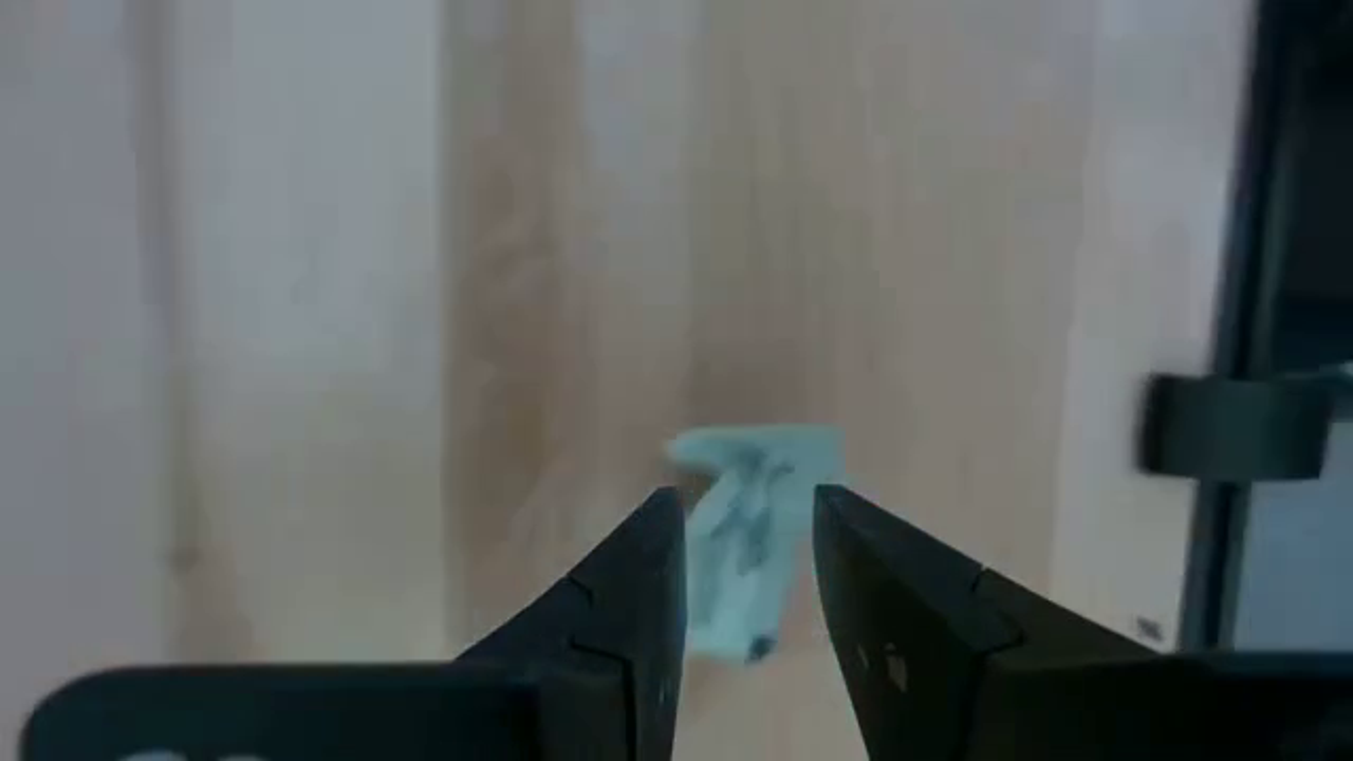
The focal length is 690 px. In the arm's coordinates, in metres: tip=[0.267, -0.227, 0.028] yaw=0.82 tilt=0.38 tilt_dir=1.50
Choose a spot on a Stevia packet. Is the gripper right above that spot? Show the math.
Stevia packet: at (745, 527)
Going straight down, the gripper lands at: (697, 472)
Offset right in the image ≈ 0.009 m
Offset up in the image ≈ -0.011 m
Image right, in the arm's axes = (cos(yaw), sin(yaw)) = (cos(0.82), sin(0.82)) = (0.682, 0.731)
Image up, in the arm's axes = (-sin(yaw), cos(yaw)) = (-0.731, 0.682)
Move = offset right * image right + offset up * image up = 0.009 * (0.682, 0.731) + (-0.011) * (-0.731, 0.682) = (0.014, -0.001) m
Goal = tip + move = (0.267, -0.227) + (0.014, -0.001) = (0.281, -0.228) m
Distance to move = sqrt(0.014^2 + (-0.001)^2) = 0.014 m
Lined up (within 0.02 m)? 0.014 < 0.02, so yes
